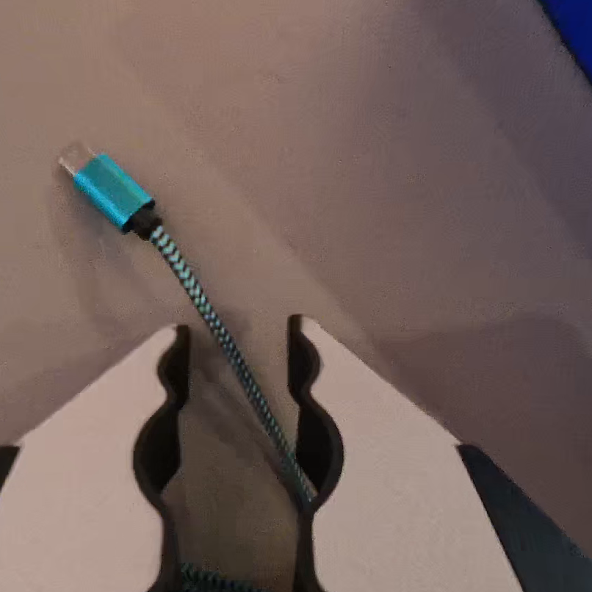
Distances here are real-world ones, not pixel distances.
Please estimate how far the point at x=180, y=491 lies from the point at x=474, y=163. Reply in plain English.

They're about 0.138 meters apart.

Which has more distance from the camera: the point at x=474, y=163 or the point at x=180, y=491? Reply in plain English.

The point at x=474, y=163 is the more distant one.

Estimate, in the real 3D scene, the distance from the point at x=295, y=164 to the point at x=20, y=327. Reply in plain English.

~0.087 meters

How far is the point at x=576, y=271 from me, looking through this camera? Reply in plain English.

0.220 meters, roughly.

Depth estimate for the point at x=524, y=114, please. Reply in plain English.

0.215 meters from the camera.

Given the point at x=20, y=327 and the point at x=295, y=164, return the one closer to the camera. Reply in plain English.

That's the point at x=20, y=327.

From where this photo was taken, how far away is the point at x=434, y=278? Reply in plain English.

Approximately 0.192 meters.

